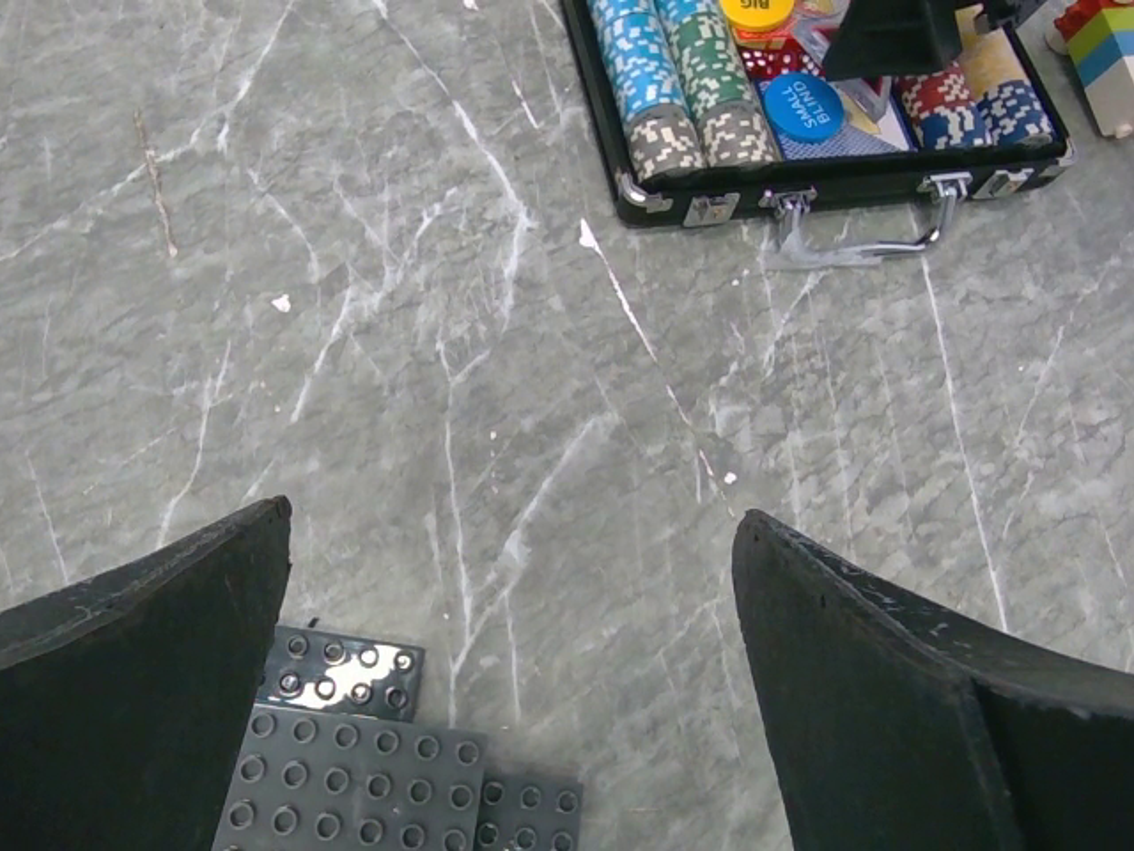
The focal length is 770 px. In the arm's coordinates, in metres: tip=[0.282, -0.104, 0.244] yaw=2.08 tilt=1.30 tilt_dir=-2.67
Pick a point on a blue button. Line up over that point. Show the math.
Blue button: pixel (800, 98)
Going straight down, the gripper lands at: (469, 660)
Gap right in the image: about 0.183 m
Gap up in the image: about 0.328 m
Image right, in the arm's axes = (cos(yaw), sin(yaw)) = (cos(2.08), sin(2.08)) = (-0.487, 0.873)
Image up, in the arm's axes = (-sin(yaw), cos(yaw)) = (-0.873, -0.487)
Move = gap right * image right + gap up * image up = 0.183 * (-0.487, 0.873) + 0.328 * (-0.873, -0.487) = (-0.375, 0.000) m
Goal = tip + move = (0.282, -0.104) + (-0.375, 0.000) = (-0.093, -0.104) m
Length of the move = sqrt((-0.375)^2 + 0.000^2) = 0.375 m
Already lined up (within 0.02 m)? 0.375 >= 0.02, so no
